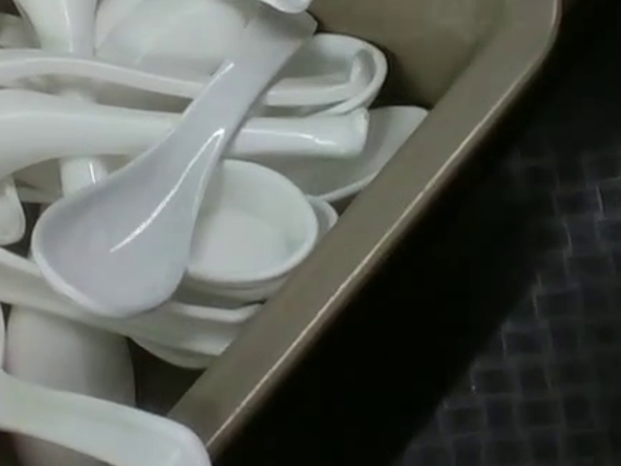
The distance between the lens and point column 186, row 127 is 14 inches.
The distance between the lens and point column 256, row 115 is 15 inches.
The distance between the lens and point column 13, row 203 is 15 inches.
The distance between the lens and point column 101, row 222 is 13 inches.
The distance between the lens and point column 336, row 27 is 16 inches.
